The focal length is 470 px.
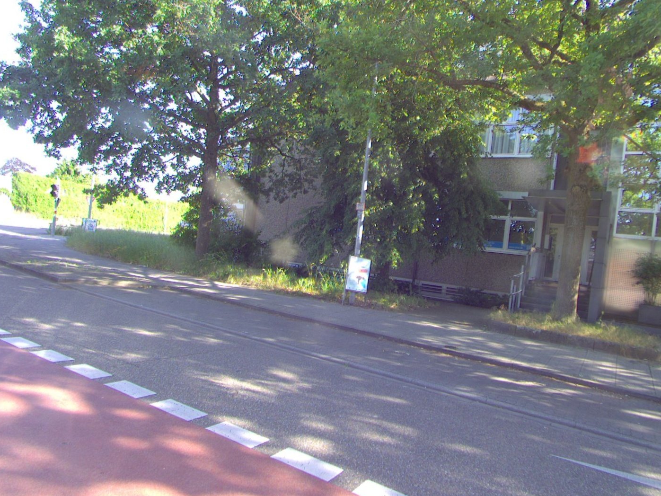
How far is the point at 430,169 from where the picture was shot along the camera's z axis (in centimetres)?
1497

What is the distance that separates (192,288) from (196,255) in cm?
456

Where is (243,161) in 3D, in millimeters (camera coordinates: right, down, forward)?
(-3899, -3758, 21284)

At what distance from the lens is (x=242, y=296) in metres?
11.7

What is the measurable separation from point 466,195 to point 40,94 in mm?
12469

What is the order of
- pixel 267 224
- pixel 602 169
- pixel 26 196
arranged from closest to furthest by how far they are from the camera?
pixel 602 169
pixel 267 224
pixel 26 196

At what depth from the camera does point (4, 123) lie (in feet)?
46.9

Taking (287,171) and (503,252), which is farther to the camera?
(287,171)

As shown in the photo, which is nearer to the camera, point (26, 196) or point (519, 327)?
point (519, 327)

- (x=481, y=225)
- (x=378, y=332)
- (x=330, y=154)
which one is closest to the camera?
(x=378, y=332)

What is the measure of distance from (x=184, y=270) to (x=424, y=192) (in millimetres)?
8365

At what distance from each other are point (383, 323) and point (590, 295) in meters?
9.04

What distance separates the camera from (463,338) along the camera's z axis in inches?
361

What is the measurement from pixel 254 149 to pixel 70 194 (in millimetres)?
55105

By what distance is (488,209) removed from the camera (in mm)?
16917

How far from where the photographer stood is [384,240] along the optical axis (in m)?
14.1

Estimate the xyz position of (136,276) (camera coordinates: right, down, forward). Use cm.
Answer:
(-545, 77, 1325)

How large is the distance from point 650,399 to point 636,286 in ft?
37.4

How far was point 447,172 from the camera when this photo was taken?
14532 millimetres

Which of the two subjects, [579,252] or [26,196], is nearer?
[579,252]

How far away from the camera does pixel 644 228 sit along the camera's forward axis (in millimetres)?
17854

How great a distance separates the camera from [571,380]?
23.1 feet

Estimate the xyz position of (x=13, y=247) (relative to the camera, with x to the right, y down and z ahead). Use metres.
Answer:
(-12.11, -0.02, 18.11)
